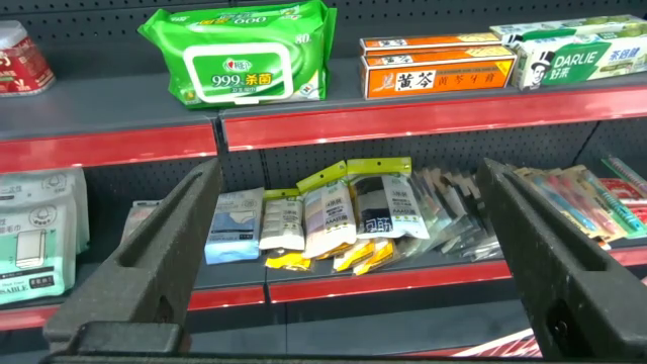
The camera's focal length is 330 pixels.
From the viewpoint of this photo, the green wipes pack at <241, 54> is 36.4 cm away.
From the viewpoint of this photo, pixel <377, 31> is 59.9 cm away.
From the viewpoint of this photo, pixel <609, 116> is 45.9 cm away.
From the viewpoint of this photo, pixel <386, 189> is 74.8 cm away.
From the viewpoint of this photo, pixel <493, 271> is 72.2 cm away.
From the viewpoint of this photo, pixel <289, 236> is 73.9 cm away.
